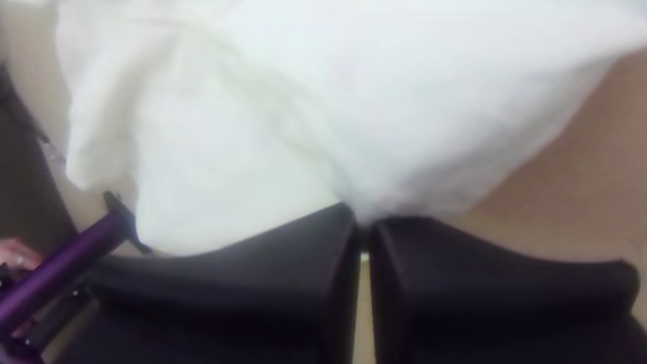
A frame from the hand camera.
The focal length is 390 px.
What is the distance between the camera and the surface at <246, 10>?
11.0 centimetres.
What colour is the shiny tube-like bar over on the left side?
The bar is purple.
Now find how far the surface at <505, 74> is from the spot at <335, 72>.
4.5 centimetres.
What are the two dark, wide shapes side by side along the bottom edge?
The gripper's fingers
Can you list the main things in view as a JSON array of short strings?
["white cloth", "black gripper fingers", "purple bar", "tan surface", "part of a hand"]
